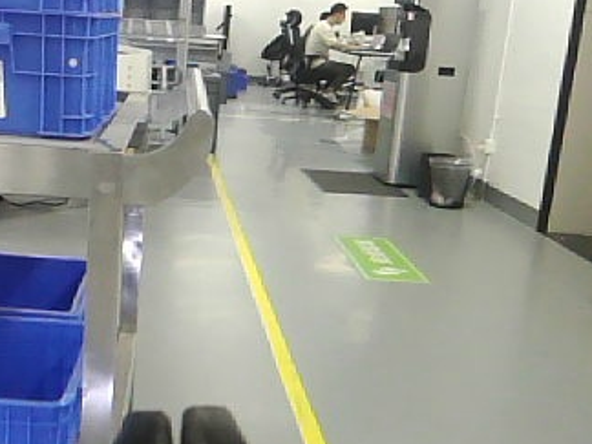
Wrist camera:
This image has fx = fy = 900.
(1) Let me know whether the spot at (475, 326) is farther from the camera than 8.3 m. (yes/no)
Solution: no
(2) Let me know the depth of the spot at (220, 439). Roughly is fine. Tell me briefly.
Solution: Estimated at 0.1 m.
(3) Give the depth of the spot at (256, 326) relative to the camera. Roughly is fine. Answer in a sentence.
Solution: It's roughly 3.1 m from the lens.
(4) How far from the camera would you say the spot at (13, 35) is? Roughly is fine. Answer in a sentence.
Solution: Its depth is about 1.1 m.
